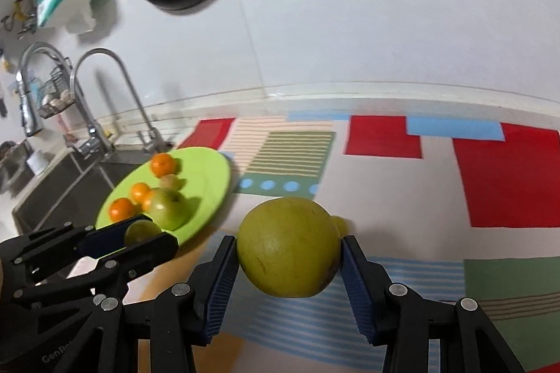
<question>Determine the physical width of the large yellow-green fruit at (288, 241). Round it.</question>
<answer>0.05 m</answer>
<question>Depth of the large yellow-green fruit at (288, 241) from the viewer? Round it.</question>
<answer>0.10 m</answer>
